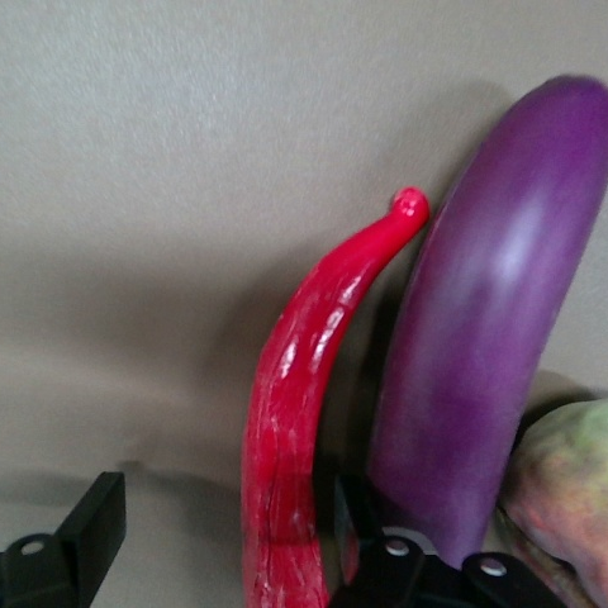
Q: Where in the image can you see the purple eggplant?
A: (485, 342)
